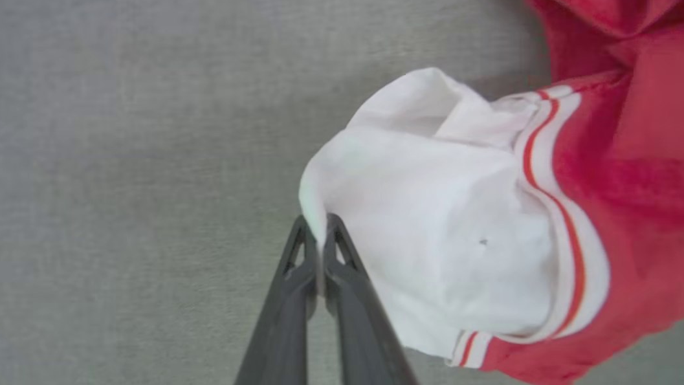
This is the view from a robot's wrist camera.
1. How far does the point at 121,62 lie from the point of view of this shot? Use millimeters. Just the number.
176
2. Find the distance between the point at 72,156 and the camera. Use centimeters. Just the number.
18
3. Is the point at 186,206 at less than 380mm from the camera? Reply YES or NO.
YES.
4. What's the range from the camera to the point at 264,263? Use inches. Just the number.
7
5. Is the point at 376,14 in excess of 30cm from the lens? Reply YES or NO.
NO.
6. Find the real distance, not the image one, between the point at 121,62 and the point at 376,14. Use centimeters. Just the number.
15
